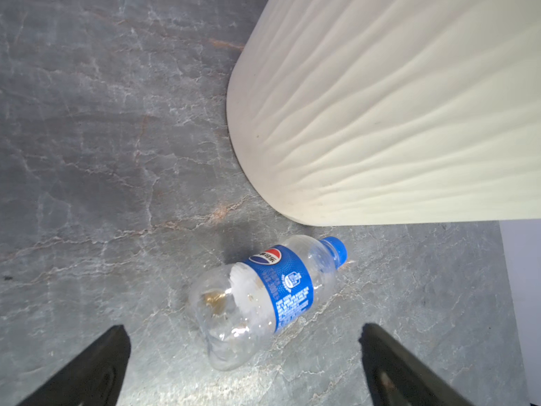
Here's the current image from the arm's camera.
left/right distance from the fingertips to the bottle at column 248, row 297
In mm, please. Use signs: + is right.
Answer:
+7
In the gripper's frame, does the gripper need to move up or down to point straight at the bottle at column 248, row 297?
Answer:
down
